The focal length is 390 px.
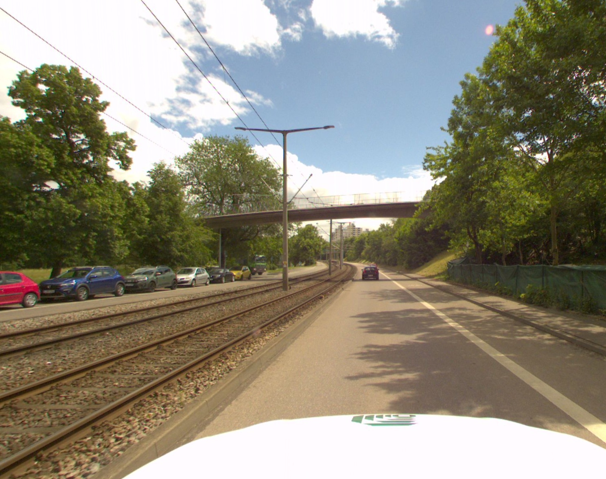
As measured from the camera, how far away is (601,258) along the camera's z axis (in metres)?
25.2

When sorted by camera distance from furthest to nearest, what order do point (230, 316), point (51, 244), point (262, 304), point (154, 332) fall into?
point (51, 244)
point (262, 304)
point (230, 316)
point (154, 332)

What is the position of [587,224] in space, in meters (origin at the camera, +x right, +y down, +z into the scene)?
(22.05, -1.24, 27.18)

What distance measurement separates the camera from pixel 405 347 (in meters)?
7.22

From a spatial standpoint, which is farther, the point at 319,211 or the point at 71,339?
the point at 319,211

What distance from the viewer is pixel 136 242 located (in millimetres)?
33494

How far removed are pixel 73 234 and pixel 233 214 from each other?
28.2 m

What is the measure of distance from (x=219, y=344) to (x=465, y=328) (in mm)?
5718

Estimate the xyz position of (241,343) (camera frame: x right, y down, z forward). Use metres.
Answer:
(-1.23, 2.20, 8.74)

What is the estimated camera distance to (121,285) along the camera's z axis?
22.8 meters

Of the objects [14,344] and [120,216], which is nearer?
[14,344]

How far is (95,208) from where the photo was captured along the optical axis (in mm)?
23495

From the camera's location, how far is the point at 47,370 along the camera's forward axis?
702 cm

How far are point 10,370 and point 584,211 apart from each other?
30378 millimetres

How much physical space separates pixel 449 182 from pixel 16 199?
21.3 m

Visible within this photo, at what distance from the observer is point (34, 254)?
22647mm

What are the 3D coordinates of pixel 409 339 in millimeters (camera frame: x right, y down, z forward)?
(2243, 2062, 7850)

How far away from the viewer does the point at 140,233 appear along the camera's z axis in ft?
111

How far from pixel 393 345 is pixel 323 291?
1918cm

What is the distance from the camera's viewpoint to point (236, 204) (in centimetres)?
5364

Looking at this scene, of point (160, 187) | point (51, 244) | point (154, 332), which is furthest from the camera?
point (160, 187)

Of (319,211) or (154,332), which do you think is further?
(319,211)

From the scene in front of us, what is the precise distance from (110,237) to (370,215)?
24158mm
